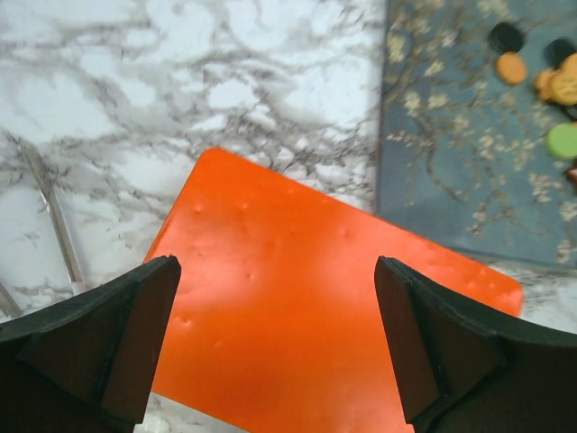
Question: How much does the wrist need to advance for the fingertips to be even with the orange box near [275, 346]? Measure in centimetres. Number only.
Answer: 1.9

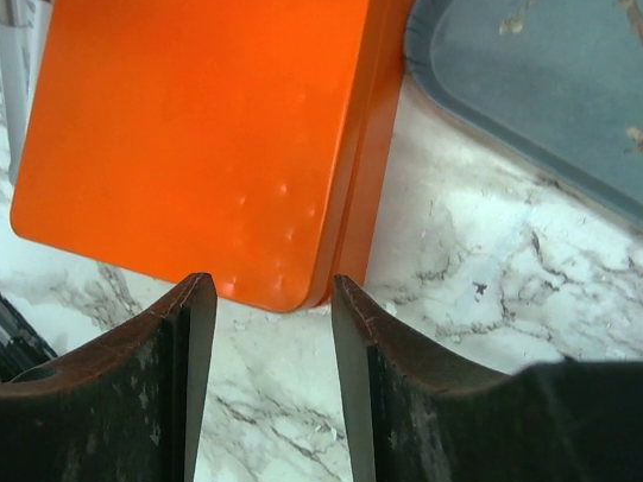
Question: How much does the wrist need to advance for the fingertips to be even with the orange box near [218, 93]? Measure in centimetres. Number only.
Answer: 10.6

